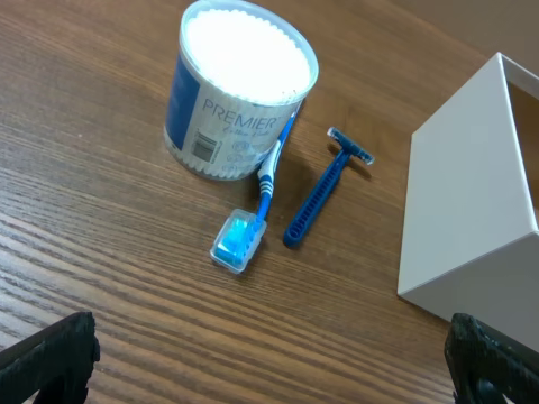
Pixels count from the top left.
### What's the lateral misalignment of the box at x=515, y=258 relative to the jaws? (Unit: inches)
right 5.0

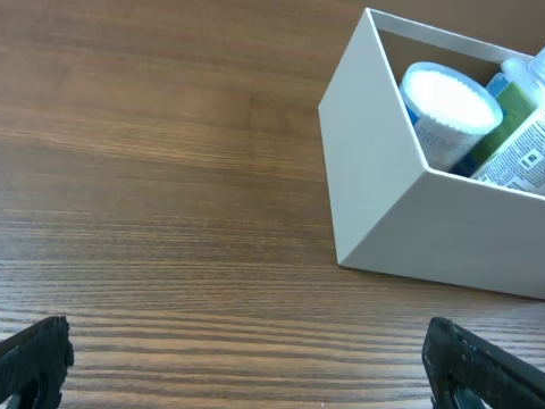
### What's the lateral misalignment of the box at x=434, y=226 relative to the jaws? (Unit: inches)
right 4.3

